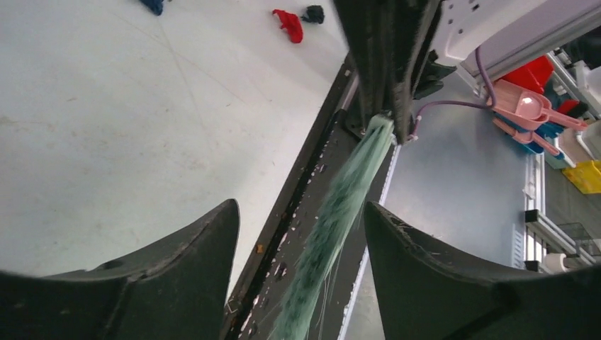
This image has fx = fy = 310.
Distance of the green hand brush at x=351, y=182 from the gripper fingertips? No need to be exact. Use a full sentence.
The distance separating the green hand brush at x=351, y=182 from the fingertips is 1 in.

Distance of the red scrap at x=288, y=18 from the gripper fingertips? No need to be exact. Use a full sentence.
The distance separating the red scrap at x=288, y=18 from the fingertips is 16 in.

